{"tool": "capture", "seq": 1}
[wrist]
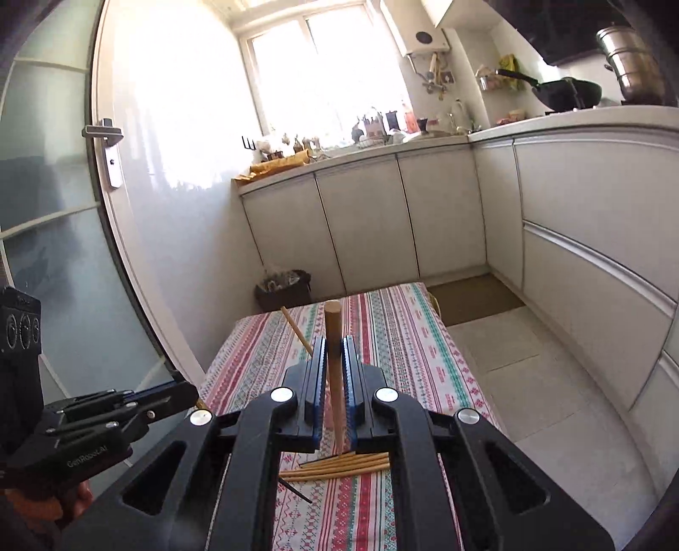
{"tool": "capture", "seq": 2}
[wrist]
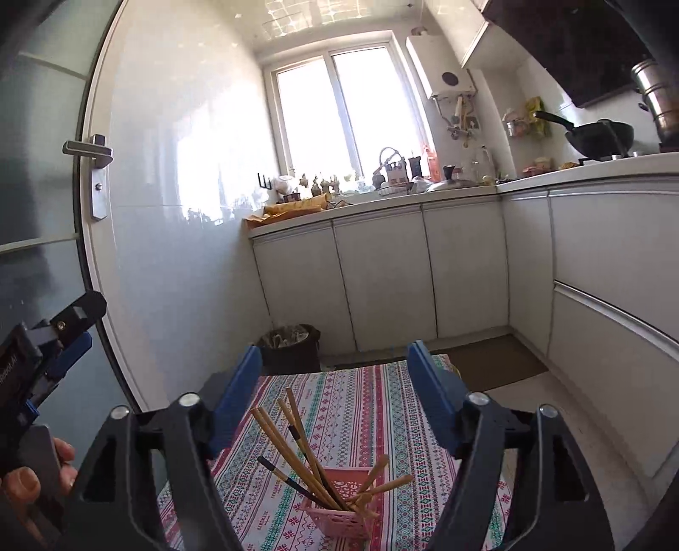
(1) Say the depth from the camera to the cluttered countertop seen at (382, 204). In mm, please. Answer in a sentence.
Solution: The depth is 1103 millimeters.
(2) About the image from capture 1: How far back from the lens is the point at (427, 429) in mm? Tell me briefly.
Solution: Around 64 millimeters.
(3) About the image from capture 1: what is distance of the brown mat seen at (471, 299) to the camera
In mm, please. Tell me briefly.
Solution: Approximately 1175 millimeters.
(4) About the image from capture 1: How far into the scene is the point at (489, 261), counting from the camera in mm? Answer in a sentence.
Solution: The point at (489, 261) sits about 1272 millimeters away.
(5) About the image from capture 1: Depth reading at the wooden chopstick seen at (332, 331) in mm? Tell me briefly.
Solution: 117 millimeters from the camera.
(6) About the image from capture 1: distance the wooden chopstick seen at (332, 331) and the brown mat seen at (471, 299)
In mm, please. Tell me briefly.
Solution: About 1262 millimeters apart.
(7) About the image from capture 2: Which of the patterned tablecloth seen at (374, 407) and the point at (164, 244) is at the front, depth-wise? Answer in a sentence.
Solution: It looks like the patterned tablecloth seen at (374, 407) is nearer.
